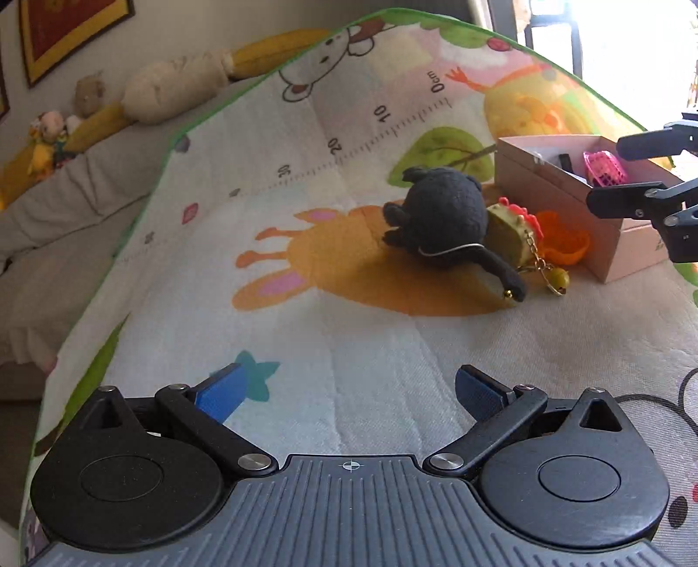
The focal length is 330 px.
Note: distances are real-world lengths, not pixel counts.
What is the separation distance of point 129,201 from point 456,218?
1191 mm

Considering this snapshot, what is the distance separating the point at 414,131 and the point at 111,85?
1.306 metres

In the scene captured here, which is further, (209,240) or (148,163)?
(148,163)

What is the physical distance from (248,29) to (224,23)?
0.338 ft

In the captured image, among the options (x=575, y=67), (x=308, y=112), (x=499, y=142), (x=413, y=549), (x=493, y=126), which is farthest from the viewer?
(x=575, y=67)

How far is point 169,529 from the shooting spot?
0.037 m

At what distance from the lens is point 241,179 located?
0.565m

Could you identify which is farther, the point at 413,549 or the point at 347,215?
the point at 347,215

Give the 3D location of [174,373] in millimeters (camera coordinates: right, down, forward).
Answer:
(-123, 60, 201)

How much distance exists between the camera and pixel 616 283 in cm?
20.5

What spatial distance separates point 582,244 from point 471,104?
1.045 feet

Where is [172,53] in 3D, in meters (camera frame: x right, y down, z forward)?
(-0.687, -0.909, 0.882)

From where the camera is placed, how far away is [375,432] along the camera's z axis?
6.23 inches

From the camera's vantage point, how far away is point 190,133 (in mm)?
619

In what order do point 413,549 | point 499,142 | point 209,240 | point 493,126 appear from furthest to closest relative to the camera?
point 493,126
point 209,240
point 499,142
point 413,549

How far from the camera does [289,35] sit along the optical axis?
2.690 ft

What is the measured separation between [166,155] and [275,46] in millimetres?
525

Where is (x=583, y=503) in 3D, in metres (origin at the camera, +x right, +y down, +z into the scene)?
(0.044, 0.041, 0.040)

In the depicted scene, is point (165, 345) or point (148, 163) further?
point (148, 163)

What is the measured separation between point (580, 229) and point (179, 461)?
295mm

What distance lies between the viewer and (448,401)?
166 millimetres

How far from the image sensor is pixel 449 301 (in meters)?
0.227

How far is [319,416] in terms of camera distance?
0.170 metres
